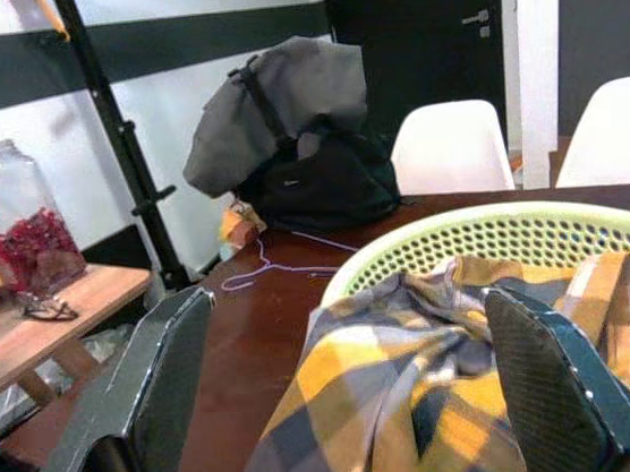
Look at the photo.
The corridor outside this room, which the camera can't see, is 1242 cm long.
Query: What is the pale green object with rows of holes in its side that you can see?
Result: It is a plastic basket.
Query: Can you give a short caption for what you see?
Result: A yellow and grey plaid cloth lies partly in a basket on a dark table, with a bag and white chairs behind it.
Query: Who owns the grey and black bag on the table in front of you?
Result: I can't tell from a photo.
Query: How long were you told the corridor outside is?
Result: I was told the corridor is 1242 cm long.
Query: Could you figure out which of the spot at x=601, y=375 and the yellow plaid shirt seen at x=423, y=396 is farther away?
Result: The yellow plaid shirt seen at x=423, y=396.
